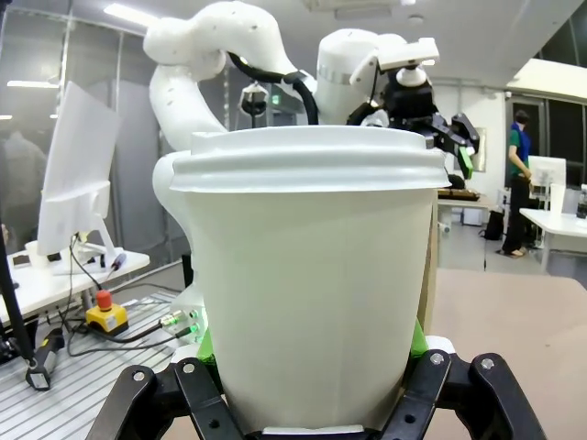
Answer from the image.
Could you estimate how far the point at (501, 283) is from the camera? Answer: Around 57.3 centimetres.
Could you estimate how far the point at (132, 43) is from the camera? Answer: Around 284.1 centimetres.
Could you estimate how far the point at (293, 269) is from the camera? Answer: Around 7.1 centimetres.
